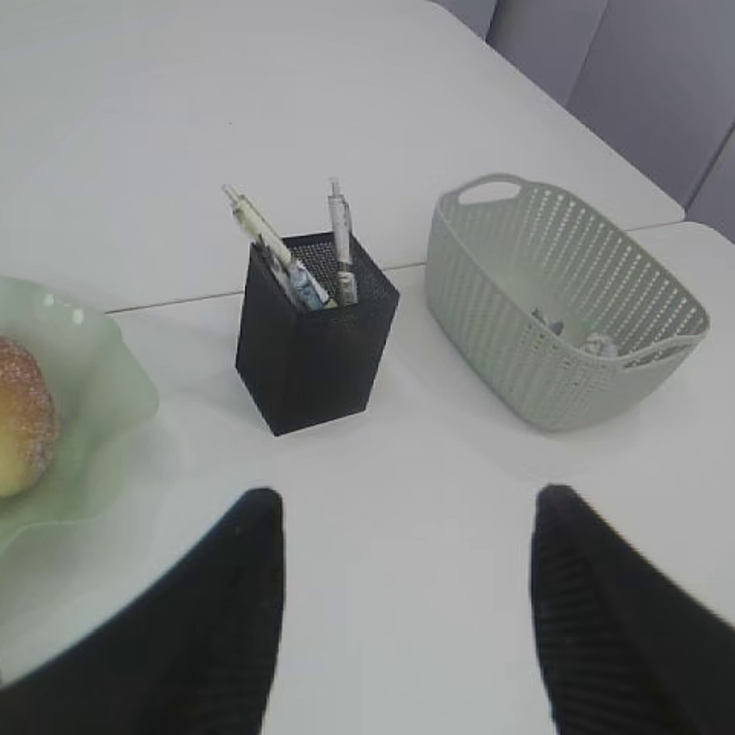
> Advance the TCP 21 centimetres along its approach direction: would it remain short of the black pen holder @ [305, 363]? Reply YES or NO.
YES
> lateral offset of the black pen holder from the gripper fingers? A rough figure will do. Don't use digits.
left six centimetres
